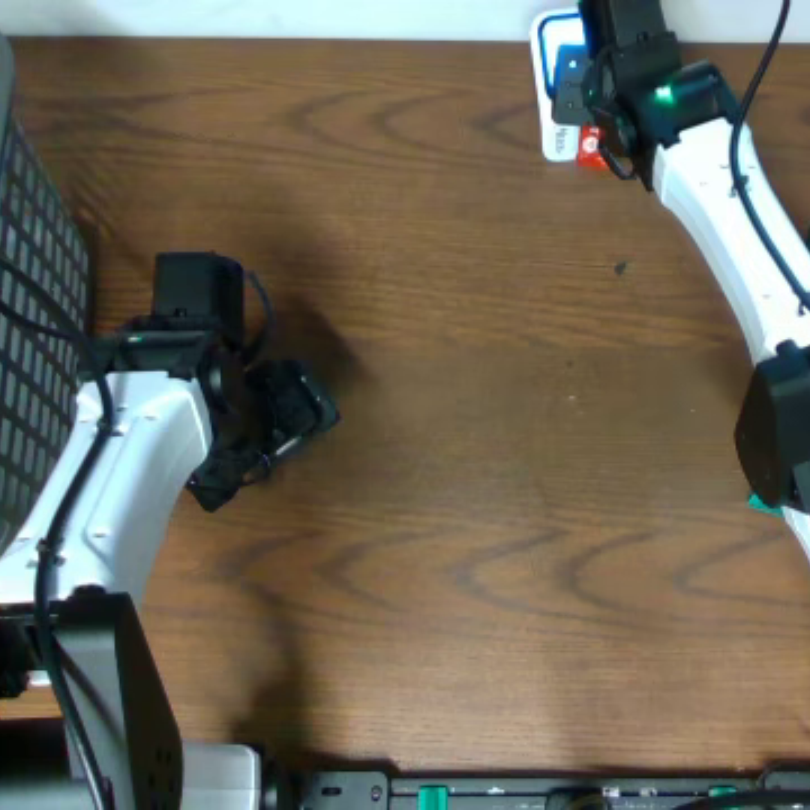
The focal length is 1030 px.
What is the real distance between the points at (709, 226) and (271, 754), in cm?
47.2
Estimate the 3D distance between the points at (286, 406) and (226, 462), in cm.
6.2
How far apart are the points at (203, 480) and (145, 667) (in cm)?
33.7
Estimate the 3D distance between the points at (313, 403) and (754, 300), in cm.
35.4
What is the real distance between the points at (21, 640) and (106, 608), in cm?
5.5
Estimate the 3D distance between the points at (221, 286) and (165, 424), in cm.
17.1
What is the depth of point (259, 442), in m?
0.755
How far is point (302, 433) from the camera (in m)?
0.781
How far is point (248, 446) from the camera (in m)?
0.744
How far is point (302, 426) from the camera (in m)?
0.779
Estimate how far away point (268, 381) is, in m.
0.788
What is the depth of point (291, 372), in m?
0.816
